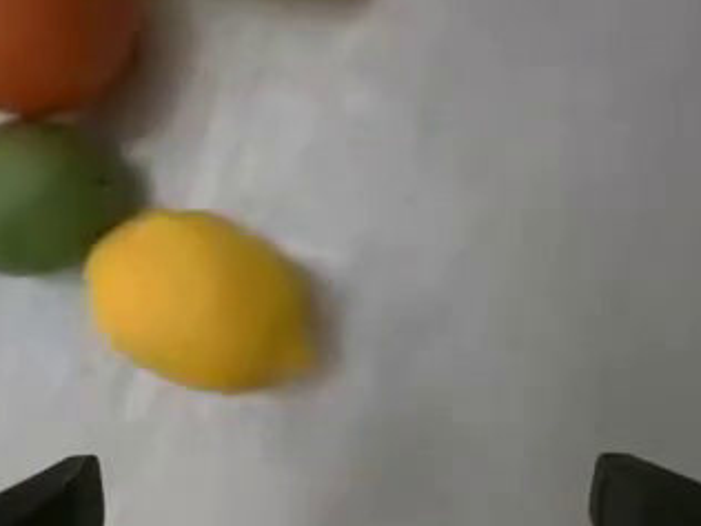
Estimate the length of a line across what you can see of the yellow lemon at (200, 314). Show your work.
Real size ≈ 4.8 cm
Edge pixels: (197, 390), (206, 215)
Size in the image = √((206 − 197)² + (390 − 215)²) = 175 px
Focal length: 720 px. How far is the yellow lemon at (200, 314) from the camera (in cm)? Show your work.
Distance from the camera = focal length × real size / size in the image = 720 × 4.8 / 175 = 19.7 cm
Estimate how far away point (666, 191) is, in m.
0.217
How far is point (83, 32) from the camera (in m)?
0.185
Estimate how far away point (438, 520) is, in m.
0.231
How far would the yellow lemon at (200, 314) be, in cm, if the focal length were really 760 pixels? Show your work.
Distance from the camera = focal length × real size / size in the image = 760 × 4.8 / 175 = 20.8 cm
